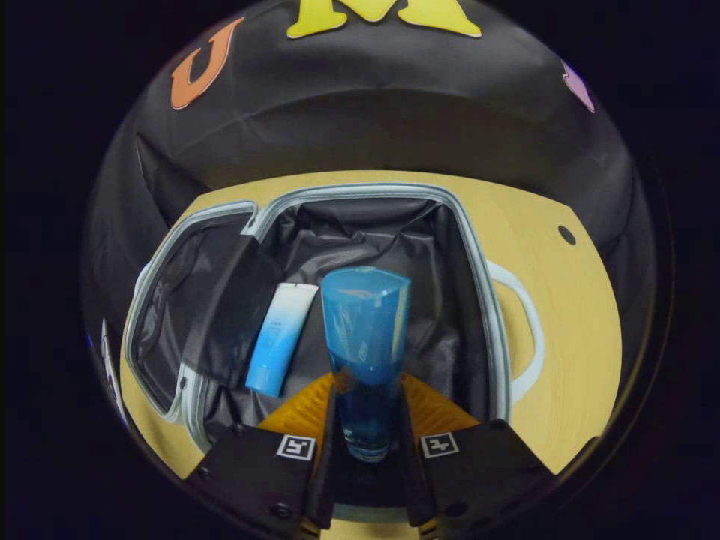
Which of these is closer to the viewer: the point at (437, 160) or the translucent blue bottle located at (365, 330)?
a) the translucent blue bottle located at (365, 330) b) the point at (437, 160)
a)
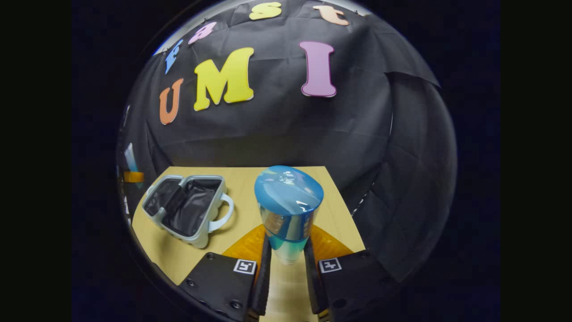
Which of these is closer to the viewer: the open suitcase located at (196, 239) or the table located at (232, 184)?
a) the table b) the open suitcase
b)
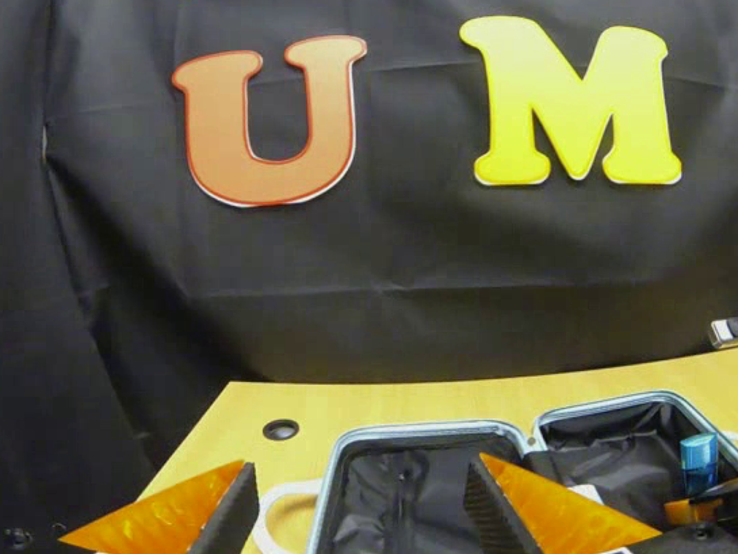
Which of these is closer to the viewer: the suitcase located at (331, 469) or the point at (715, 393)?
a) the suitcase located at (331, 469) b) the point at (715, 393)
a)
